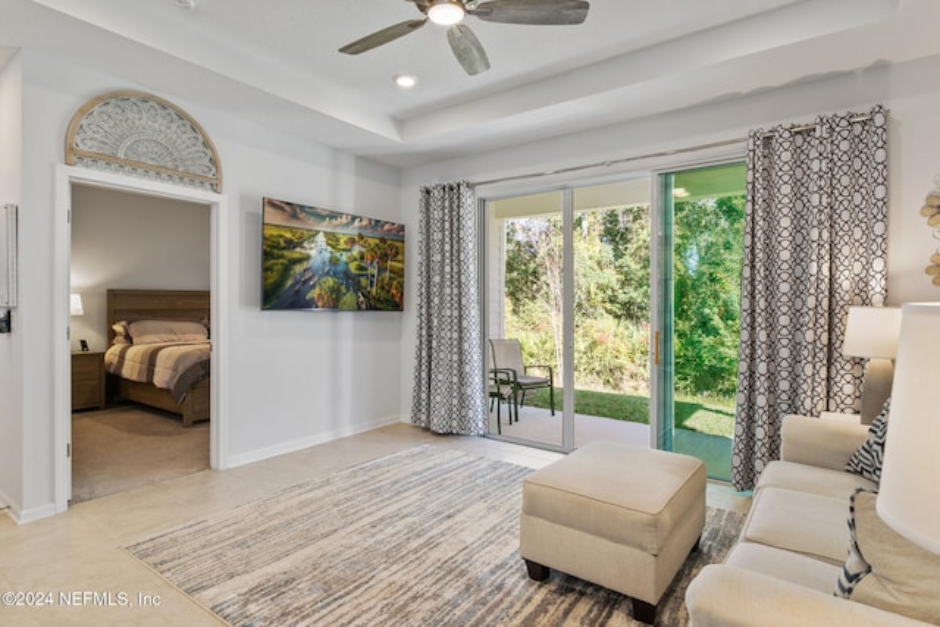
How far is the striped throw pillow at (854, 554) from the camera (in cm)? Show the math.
Edge pixels: (866, 490), (849, 598)
True size ≈ 25.4 cm
Size in the image = √((866 - 849)² + (598 - 490)²) = 109 px
Focal length ≈ 510 px
Depth = focal length · true size / size in the image = 510 · 25.4 / 109 = 118.8 cm
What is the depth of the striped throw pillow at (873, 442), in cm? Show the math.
Edge pixels: (890, 398), (858, 475)
True size ≈ 36.7 cm
Size in the image = √((890 - 858)² + (475 - 398)²) = 83 px
Depth = focal length · true size / size in the image = 510 · 36.7 / 83 = 225.5 cm
